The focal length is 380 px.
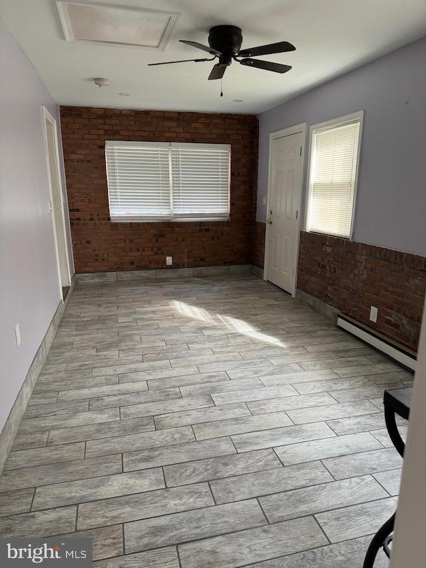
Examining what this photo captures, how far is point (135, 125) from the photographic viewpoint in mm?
5836

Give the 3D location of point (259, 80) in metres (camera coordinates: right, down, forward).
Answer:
(0.51, -2.21, 4.08)

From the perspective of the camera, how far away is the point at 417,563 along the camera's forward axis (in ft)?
2.31

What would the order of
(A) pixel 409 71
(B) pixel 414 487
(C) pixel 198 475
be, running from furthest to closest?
(A) pixel 409 71, (C) pixel 198 475, (B) pixel 414 487

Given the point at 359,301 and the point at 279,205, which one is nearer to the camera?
the point at 359,301

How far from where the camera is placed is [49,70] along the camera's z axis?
12.3 feet

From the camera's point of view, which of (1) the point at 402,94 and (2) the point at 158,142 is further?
(2) the point at 158,142

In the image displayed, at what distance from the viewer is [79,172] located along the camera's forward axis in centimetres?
579

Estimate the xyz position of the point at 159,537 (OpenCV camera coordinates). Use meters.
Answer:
(-0.24, 1.11, 1.65)

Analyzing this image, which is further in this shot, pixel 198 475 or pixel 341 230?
pixel 341 230

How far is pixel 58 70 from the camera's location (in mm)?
3760

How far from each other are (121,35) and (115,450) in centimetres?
295

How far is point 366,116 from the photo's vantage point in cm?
358

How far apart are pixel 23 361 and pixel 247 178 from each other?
16.0 ft

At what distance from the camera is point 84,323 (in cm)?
422

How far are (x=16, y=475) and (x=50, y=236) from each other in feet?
8.78

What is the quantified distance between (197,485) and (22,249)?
2056 mm

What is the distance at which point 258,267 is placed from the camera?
648 centimetres

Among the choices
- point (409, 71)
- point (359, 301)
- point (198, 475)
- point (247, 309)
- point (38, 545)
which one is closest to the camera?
point (38, 545)

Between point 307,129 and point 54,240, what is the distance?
3308mm

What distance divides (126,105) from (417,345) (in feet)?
16.0

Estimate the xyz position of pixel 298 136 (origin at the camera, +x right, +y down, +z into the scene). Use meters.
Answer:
(1.11, -1.91, 4.87)

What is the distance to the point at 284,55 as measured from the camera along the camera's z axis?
333 cm
